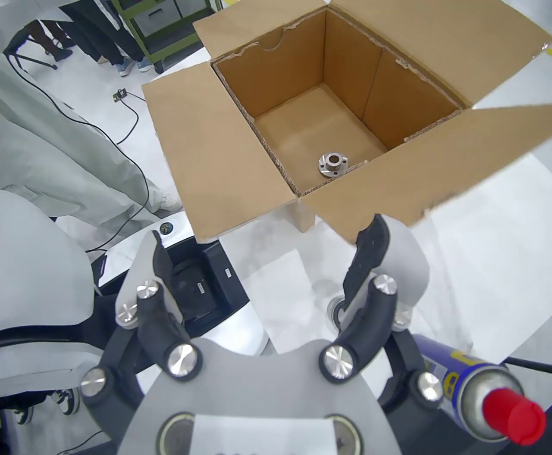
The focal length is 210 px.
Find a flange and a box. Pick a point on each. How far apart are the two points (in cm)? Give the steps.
Flange: at (331, 164), depth ≈ 37.6 cm
Box: at (224, 142), depth ≈ 26.6 cm
Gap across the image ≈ 17.5 cm
Depth gap = 37.6 - 26.6 = 11.0 cm
Straight-line distance = √(gap across the image² + depth gap²) = √(17.5² + 11.0²) = 20.7 cm
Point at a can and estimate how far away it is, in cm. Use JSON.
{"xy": [475, 387], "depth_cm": 14.9}
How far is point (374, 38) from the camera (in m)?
0.287
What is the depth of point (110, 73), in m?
1.752
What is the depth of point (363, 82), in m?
0.352
